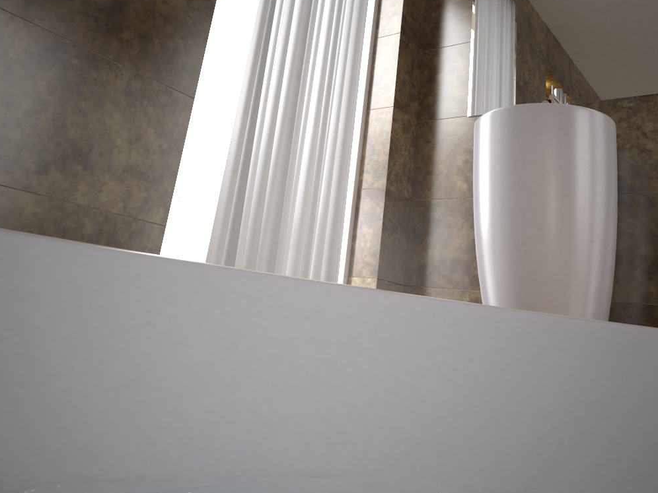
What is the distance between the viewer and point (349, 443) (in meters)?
0.41

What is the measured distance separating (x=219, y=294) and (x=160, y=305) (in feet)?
0.15

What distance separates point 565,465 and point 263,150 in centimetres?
137

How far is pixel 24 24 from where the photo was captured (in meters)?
1.17

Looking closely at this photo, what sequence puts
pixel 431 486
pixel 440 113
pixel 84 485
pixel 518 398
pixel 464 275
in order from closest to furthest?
pixel 84 485, pixel 431 486, pixel 518 398, pixel 464 275, pixel 440 113

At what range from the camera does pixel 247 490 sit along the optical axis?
334mm

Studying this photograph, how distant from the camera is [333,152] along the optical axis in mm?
1968

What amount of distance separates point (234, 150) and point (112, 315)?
1.25m

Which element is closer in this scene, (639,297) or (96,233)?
(96,233)

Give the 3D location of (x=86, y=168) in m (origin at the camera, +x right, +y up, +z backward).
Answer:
(-0.56, 0.18, -1.32)

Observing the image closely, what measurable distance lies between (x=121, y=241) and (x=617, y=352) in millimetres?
1166

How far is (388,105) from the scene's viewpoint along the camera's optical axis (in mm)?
2383

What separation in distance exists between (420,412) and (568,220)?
4.61 ft

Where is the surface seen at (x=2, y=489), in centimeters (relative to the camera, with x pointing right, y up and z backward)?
(-16, -11, -31)

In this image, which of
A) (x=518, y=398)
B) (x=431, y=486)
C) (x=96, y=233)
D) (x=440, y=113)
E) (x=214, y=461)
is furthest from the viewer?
(x=440, y=113)

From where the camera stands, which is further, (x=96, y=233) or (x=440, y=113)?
(x=440, y=113)

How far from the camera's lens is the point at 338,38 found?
2002 mm

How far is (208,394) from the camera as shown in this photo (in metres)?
0.40

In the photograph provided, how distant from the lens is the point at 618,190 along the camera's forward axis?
1.97 metres

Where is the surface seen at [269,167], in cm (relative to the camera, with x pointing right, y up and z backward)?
(-18, 24, -171)

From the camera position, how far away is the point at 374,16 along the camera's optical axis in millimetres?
2489

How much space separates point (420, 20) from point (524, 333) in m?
2.35
